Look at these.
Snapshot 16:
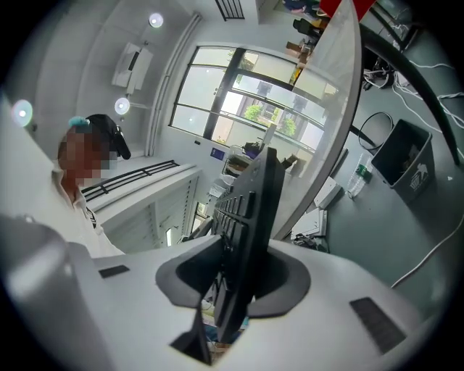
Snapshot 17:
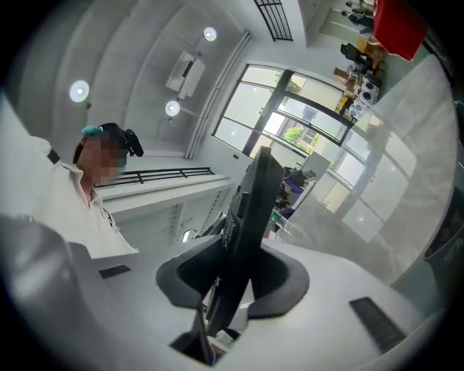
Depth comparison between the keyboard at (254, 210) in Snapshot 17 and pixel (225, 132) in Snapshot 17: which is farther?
pixel (225, 132) in Snapshot 17
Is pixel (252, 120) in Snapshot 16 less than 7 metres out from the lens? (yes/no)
yes
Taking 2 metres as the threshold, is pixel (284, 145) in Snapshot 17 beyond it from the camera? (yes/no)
yes
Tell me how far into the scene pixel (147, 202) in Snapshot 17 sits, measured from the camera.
It's roughly 1.53 metres from the lens.
